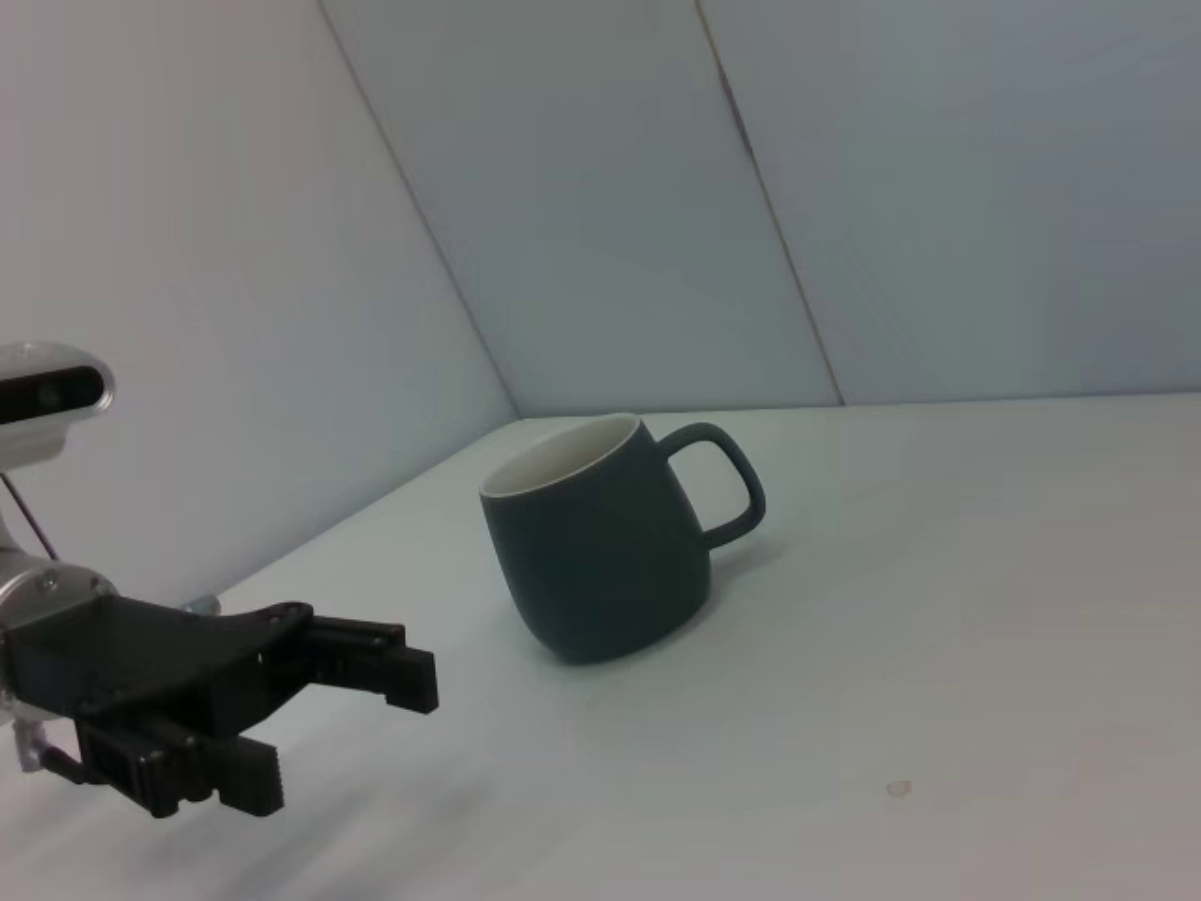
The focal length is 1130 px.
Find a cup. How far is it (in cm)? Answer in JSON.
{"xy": [603, 543], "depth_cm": 47.9}
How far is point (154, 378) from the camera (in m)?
0.81
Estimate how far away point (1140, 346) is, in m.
0.52
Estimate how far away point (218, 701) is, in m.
0.36
